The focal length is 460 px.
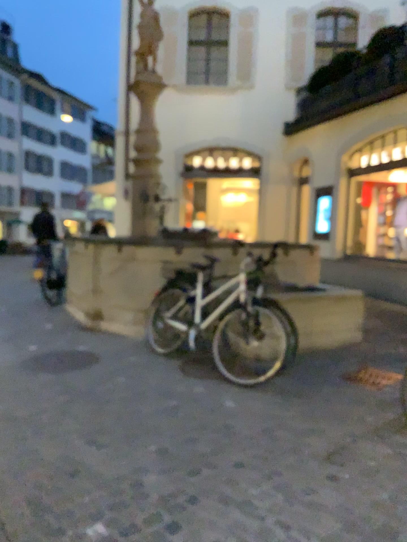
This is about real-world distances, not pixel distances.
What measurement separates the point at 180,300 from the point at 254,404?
1574 millimetres

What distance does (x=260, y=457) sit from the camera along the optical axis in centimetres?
256

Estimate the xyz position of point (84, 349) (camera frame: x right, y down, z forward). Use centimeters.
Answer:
(-120, 86, 468)

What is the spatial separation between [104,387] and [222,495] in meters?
1.62

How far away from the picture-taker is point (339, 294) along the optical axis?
4.83 metres

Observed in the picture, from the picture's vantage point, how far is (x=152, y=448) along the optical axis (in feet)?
8.66

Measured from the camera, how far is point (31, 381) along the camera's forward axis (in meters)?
3.73

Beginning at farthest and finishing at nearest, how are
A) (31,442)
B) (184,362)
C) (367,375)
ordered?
(184,362) → (367,375) → (31,442)

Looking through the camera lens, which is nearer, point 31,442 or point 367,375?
point 31,442

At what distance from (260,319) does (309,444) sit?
1294mm

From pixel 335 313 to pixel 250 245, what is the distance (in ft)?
4.24

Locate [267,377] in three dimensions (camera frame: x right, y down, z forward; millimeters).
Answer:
(513, 891, 3652)

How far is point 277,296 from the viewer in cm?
466

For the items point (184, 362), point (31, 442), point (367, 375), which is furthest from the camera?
point (184, 362)

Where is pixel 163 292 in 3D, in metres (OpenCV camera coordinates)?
(-0.42, 0.29, 4.90)

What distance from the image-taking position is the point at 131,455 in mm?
2568

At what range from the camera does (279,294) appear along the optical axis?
472 cm

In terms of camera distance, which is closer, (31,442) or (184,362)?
(31,442)

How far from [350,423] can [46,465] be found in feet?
6.15

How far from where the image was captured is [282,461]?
2.51 meters

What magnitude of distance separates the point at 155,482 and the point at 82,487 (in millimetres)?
356

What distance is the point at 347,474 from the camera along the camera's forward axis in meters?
2.40
